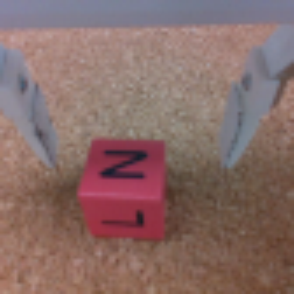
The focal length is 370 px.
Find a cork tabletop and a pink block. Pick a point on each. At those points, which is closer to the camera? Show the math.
Cork tabletop: at (159, 54), depth ≈ 26.9 cm
Pink block: at (124, 190), depth ≈ 14.3 cm
Depths: 14.3 < 26.9
Closer to the camera: pink block
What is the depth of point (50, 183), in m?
0.19
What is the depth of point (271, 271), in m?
0.16
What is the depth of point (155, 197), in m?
0.14
